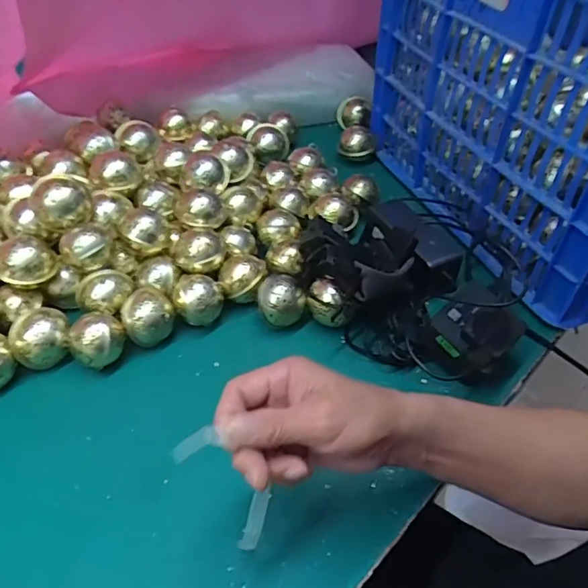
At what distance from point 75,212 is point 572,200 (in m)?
0.560

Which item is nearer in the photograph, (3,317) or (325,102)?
(3,317)

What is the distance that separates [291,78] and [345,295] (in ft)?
2.328

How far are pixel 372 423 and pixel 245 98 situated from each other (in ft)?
2.761

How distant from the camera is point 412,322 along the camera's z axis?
23.16 inches

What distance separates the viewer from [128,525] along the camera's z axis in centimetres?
44.2

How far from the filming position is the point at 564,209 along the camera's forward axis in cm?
57.8

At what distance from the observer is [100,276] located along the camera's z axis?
0.594m

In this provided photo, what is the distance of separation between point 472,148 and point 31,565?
0.705m

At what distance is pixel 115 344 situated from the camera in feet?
1.781

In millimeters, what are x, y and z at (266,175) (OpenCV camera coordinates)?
(-43, -181, 794)

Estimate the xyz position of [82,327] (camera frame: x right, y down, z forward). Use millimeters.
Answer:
(-218, 34, 536)

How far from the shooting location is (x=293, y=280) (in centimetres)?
59.3

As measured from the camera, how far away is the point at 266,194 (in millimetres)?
744

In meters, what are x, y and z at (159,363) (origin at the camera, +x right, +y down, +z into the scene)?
(-0.144, 0.074, 0.555)

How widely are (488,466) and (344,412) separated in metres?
0.145

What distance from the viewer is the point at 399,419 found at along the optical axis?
0.366 m

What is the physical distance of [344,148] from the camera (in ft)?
3.151

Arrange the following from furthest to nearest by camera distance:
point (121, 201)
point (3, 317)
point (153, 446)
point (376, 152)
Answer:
point (376, 152), point (121, 201), point (3, 317), point (153, 446)

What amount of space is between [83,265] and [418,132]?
57.2 cm

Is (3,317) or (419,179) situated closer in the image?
(3,317)

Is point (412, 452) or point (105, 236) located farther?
point (105, 236)

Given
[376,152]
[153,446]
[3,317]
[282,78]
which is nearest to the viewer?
[153,446]
